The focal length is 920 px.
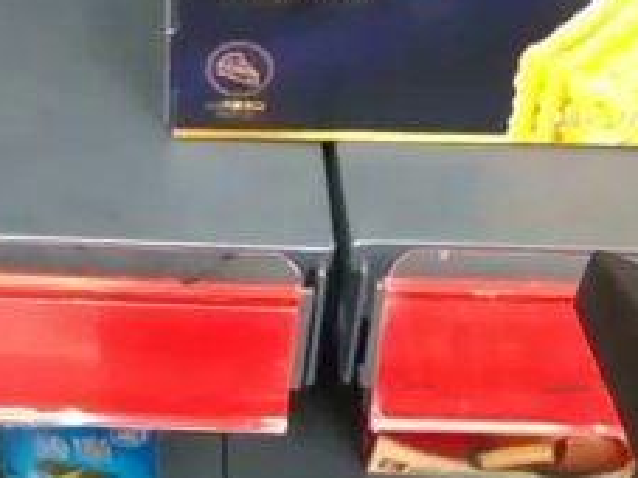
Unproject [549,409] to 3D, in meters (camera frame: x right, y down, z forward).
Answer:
(0.056, 0.043, 0.242)

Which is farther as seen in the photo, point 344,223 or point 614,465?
point 614,465

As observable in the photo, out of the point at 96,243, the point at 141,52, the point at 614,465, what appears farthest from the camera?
the point at 614,465

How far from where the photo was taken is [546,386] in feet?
0.79

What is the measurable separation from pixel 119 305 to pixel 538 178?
0.11 m

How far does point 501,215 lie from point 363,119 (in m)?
0.04

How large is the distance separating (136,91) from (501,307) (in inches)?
4.59

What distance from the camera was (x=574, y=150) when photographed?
0.27 metres

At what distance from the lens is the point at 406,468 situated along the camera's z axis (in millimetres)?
633

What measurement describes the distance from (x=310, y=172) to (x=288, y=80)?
0.03m

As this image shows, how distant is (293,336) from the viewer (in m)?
0.23

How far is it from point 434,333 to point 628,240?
0.178 ft

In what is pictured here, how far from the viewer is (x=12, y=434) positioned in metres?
0.50

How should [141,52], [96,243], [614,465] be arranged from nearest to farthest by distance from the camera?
[96,243]
[141,52]
[614,465]

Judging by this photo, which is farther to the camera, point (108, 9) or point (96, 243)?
point (108, 9)

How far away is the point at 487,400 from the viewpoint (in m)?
0.24

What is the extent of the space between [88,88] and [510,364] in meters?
0.14

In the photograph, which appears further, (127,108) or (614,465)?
(614,465)

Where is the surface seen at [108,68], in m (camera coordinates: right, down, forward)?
(-0.063, -0.050, 0.268)

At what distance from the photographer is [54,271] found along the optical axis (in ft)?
0.72

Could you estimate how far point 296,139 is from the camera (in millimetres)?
255

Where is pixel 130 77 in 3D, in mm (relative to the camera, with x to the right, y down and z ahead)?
(-56, -47, 267)

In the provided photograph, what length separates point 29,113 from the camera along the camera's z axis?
0.824ft
